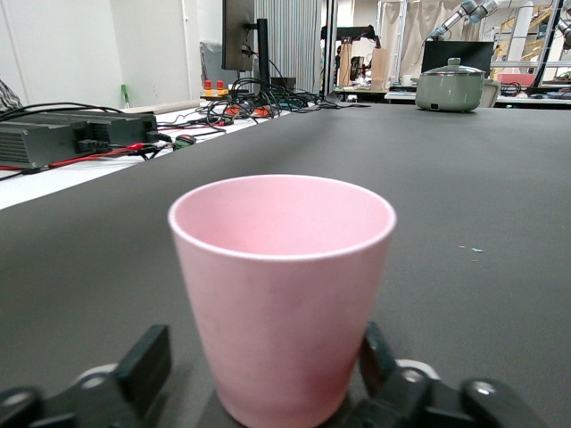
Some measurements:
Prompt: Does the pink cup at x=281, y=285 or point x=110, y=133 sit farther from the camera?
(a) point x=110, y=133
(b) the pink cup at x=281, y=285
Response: a

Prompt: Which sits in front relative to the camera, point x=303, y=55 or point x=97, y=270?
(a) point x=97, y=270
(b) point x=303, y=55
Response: a

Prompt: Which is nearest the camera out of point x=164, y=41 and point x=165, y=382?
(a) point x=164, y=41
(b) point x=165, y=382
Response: b

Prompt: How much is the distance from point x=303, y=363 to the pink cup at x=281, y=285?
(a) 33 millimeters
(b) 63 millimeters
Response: a

